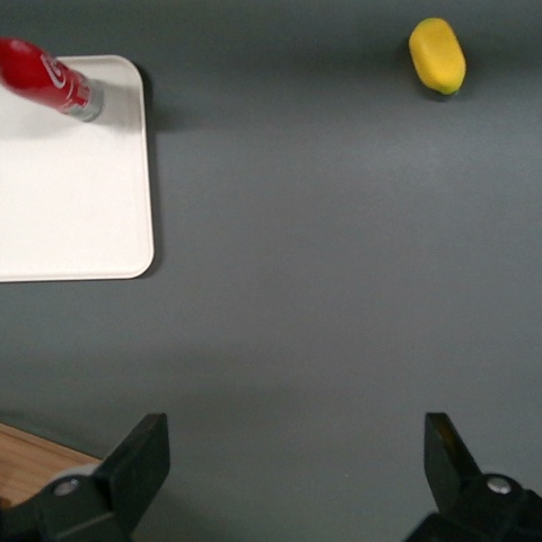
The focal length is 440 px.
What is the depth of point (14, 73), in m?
0.400
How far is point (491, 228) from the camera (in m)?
0.543
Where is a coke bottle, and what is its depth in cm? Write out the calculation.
Position in the image: (27, 73)
Edge pixels: (13, 91), (36, 46)
Size in the image = √((36 - 13)² + (91 - 46)²) = 51 px
Physical size ≈ 4.9 cm
Distance from the camera = focal length × physical size / size in the image = 440 × 4.9 / 51 = 42.3 cm
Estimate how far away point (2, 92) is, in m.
0.524
